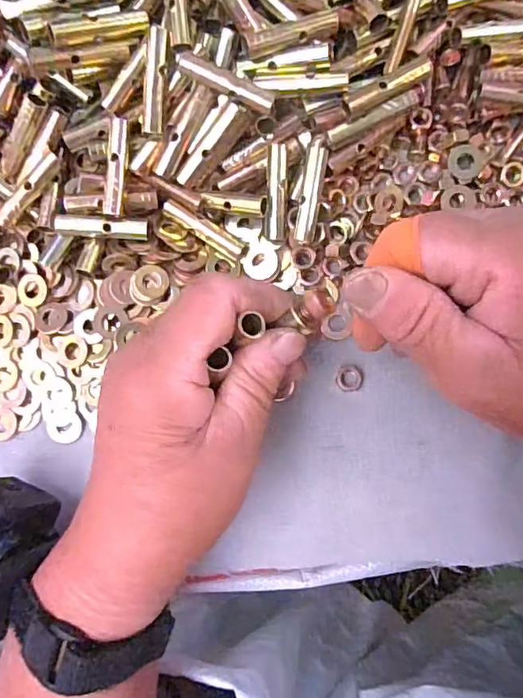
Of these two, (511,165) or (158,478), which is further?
(511,165)

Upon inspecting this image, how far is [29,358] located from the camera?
0.261 metres

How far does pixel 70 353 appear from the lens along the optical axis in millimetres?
256

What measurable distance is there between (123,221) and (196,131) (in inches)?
2.09

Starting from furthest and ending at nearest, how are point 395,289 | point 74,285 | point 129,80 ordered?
point 74,285
point 129,80
point 395,289

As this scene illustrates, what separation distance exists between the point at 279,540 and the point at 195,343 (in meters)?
0.120

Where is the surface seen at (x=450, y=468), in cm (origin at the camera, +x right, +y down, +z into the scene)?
(8.7, 5.5, 24.2)

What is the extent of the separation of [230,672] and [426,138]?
11.49 inches

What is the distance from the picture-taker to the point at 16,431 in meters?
0.260

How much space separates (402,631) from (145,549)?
35.0 cm

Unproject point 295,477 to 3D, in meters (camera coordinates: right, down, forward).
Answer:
(0.016, 0.061, 0.250)

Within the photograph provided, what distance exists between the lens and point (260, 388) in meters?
0.200

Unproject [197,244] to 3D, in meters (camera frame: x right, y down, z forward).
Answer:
(-0.031, -0.051, 0.258)

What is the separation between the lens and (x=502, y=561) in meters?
0.238

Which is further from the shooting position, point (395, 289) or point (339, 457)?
point (339, 457)

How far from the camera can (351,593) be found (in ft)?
1.502

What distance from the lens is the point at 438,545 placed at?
0.242 meters

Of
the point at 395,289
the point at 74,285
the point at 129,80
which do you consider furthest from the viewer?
the point at 74,285

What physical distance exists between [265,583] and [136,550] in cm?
12.4

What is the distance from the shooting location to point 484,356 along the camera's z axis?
16.8cm

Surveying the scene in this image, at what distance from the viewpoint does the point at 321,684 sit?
343mm

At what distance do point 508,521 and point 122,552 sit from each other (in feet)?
0.556

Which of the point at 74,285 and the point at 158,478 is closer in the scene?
the point at 158,478
